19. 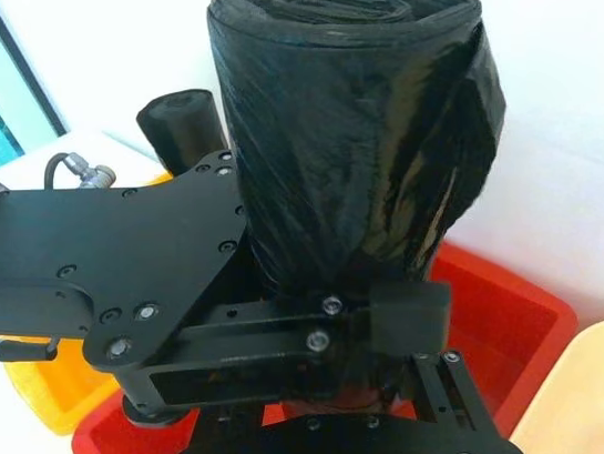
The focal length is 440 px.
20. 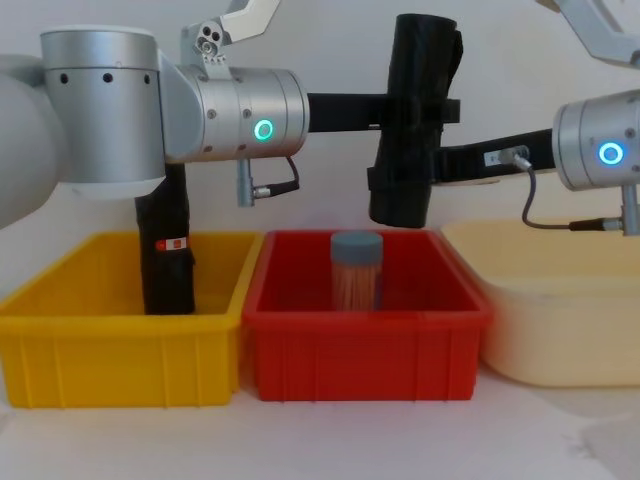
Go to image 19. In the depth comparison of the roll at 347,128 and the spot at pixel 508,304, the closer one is the roll at 347,128.
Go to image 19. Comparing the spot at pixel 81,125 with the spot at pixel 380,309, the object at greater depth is the spot at pixel 81,125.
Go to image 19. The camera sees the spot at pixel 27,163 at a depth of 68.1 cm.
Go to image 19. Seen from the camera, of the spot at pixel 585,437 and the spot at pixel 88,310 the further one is the spot at pixel 585,437.
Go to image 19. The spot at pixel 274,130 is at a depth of 8.1 cm.
